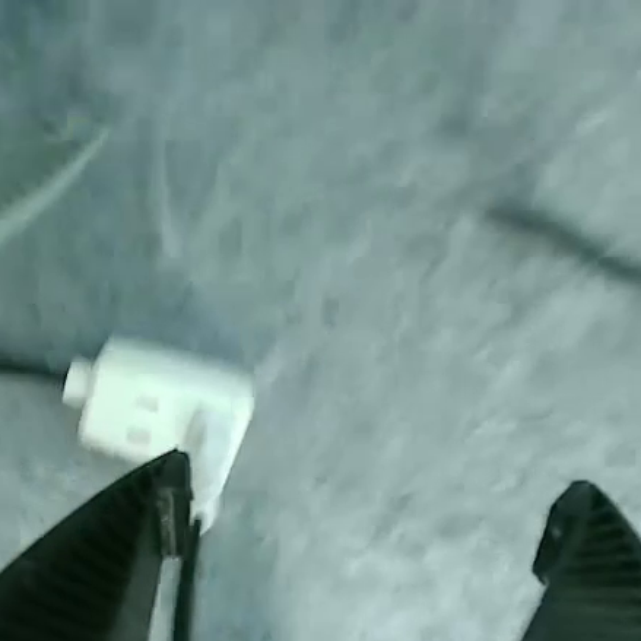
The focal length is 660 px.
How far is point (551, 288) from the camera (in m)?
0.195
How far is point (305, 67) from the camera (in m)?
0.166
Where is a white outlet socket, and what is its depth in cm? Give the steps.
Position in the image: (159, 411)
Edges: (63, 393), (235, 455)
Span in the image = √((235 − 63)² + (455 − 393)²) = 183 px
Physical span ≈ 5.6 cm
Depth = focal length × physical span / span in the image = 660 × 5.6 / 183 = 20.2 cm
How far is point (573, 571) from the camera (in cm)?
9.5
